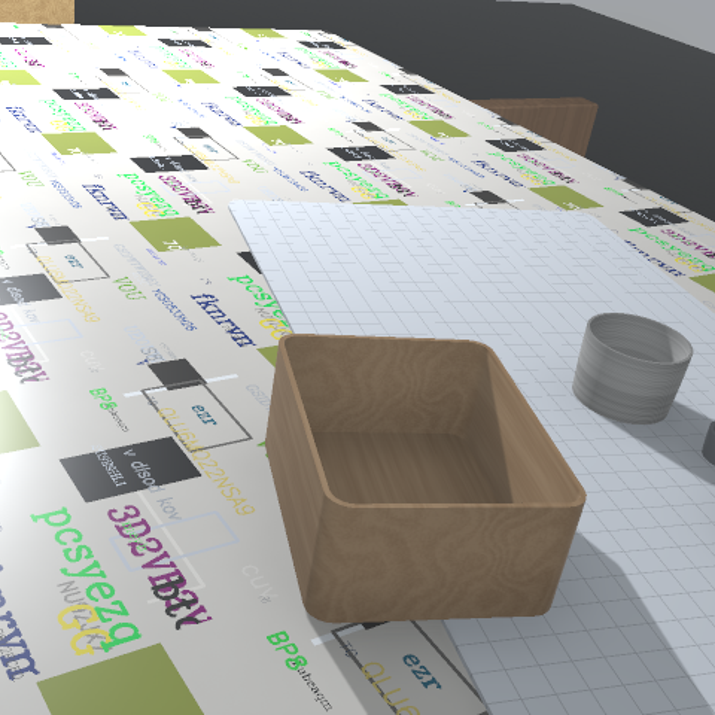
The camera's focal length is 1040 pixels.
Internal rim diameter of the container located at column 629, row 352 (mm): 63 millimetres
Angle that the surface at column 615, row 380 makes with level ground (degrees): 87 deg
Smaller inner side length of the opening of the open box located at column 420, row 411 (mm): 113 millimetres
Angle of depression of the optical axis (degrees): 28 deg
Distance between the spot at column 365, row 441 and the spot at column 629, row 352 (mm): 216 millimetres
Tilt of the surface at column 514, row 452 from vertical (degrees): 0 deg
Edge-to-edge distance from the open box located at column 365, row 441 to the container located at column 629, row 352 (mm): 100 millimetres
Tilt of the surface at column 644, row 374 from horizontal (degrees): 88 deg
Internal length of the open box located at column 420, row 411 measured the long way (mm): 143 millimetres
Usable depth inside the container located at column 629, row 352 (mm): 41 millimetres
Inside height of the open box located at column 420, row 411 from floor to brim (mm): 60 millimetres
